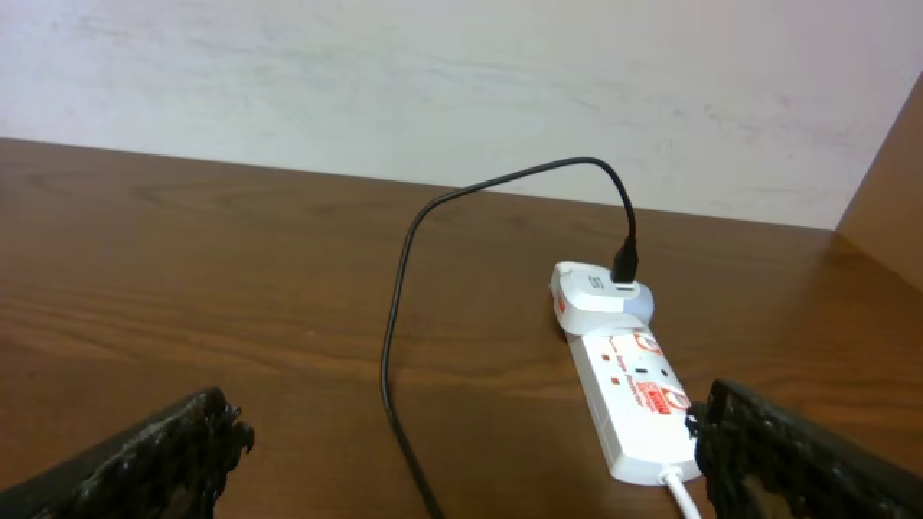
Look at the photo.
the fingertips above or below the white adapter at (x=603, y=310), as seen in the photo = Below.
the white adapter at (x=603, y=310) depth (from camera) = 0.339 m.
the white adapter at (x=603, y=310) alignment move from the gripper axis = Right by 0.105 m and down by 0.105 m.
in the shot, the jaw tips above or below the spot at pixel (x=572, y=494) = Above.
